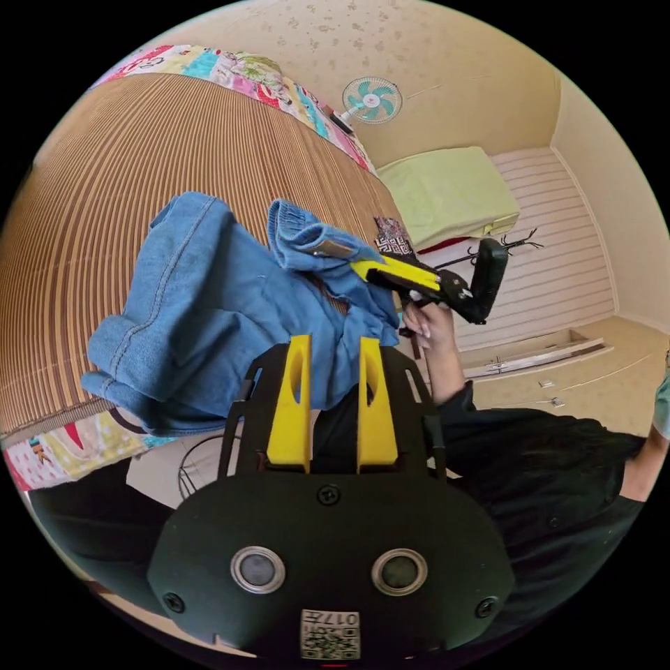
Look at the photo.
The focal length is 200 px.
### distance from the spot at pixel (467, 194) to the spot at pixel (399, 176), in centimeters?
69.0 cm

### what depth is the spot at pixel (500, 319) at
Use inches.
71.2 in

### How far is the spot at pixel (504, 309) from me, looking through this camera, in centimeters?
175.1 cm

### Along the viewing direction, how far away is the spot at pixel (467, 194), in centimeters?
128.4 cm

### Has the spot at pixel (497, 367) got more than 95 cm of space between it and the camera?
yep

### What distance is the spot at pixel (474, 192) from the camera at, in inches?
49.3 in

